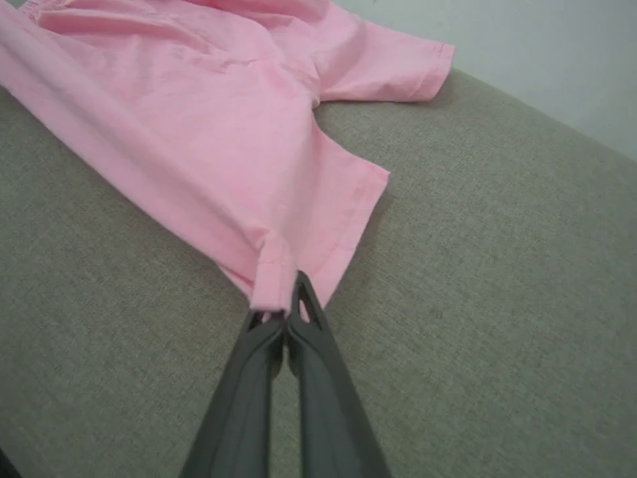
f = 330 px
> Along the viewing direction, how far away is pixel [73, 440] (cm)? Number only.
13.8
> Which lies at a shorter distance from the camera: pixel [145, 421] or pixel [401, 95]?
pixel [145, 421]
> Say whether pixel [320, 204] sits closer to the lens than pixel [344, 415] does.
no
